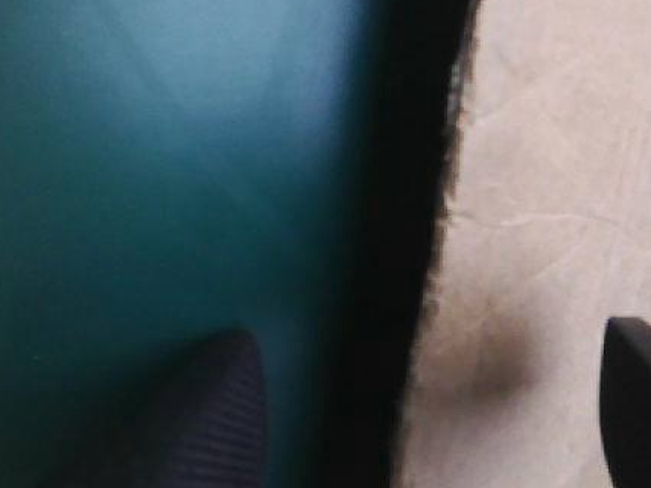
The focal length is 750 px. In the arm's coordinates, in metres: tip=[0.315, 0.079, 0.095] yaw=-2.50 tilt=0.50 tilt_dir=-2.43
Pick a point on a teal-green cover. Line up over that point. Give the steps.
Teal-green cover: pixel (125, 131)
Where the gripper would land: (390, 339)
Gap right in the image ≈ -0.038 m
Gap up in the image ≈ 0.044 m
Image right, in the arm's axes = (cos(yaw), sin(yaw)) = (cos(-2.50), sin(-2.50)) = (-0.801, -0.598)
Image up, in the arm's axes = (-sin(yaw), cos(yaw)) = (0.598, -0.801)
Move = gap right × image right + gap up × image up = -0.038 × (-0.801, -0.598) + 0.044 × (0.598, -0.801) = (0.057, -0.013) m
New position = tip + move = (0.315, 0.079) + (0.057, -0.013) = (0.372, 0.066) m
Distance to move = √(0.057² + (-0.013)²) = 0.058 m
Lined up to begin with (within 0.02 m)? 0.058 ≥ 0.02, so no
